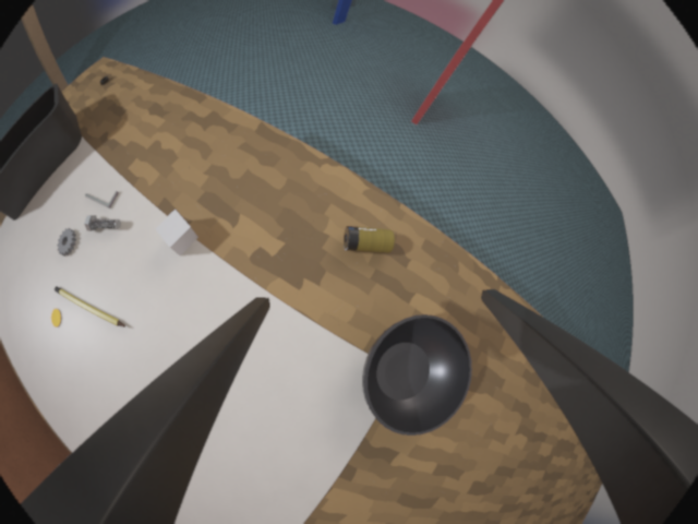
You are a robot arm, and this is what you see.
### Determine whether the hex key at pixel (x=103, y=202) is positioned at a distance of less than 9cm from the camera. True or false?
False.

### Camera-wise, the bowl at pixel (x=417, y=374) or the block at pixel (x=177, y=233), which is closer?
The block.

### Compute the depth of the gear at pixel (x=70, y=243) in camera coordinates.
17.7cm.

### Give an estimate of the distance between the battery at pixel (x=369, y=239) and pixel (x=458, y=174).
147.9cm.

### the depth at the pencil at pixel (x=89, y=308)?
17.2cm.

### From the camera's viewpoint, is the battery at pixel (x=369, y=239) closer in than pixel (x=503, y=128)? True or false?
True.

### delta depth pixel (x=458, y=174) vs pixel (x=257, y=150)?
117.2cm.

